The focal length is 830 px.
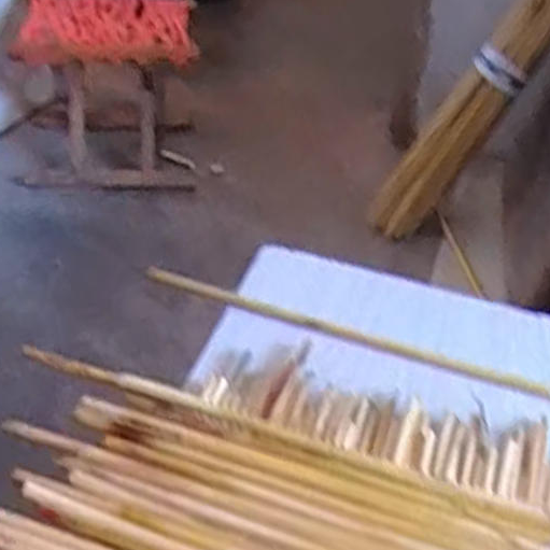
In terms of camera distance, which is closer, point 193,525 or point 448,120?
point 193,525

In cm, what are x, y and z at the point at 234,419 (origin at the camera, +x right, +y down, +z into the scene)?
(-2.9, 10.4, 60.7)

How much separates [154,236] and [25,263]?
0.197 meters

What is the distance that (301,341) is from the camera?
692mm

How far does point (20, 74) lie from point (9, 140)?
13.4 centimetres

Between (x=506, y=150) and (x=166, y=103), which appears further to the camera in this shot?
(x=166, y=103)

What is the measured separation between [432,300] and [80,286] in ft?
2.069

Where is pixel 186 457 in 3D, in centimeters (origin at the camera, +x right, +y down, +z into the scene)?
(-6.0, 12.5, 57.9)

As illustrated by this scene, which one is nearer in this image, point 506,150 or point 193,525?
point 193,525

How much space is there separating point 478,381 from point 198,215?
0.743 m

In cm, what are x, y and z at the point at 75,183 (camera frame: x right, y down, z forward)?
(-32.7, -15.1, 137.2)

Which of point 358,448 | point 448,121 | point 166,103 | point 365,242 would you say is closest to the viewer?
point 358,448

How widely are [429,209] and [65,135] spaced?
0.627 metres

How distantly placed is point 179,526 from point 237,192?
88.6 centimetres

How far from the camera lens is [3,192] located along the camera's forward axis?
1.350 meters

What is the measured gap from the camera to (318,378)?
0.651 m

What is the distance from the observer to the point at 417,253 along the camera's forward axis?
129.7 cm

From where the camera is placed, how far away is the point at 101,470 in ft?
1.847

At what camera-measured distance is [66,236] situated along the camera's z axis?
1284 mm

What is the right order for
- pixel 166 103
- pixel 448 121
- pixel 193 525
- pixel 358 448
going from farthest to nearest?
pixel 166 103
pixel 448 121
pixel 358 448
pixel 193 525

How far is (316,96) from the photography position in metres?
1.592

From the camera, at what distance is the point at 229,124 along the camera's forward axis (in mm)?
1546

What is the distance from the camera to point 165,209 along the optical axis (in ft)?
4.436
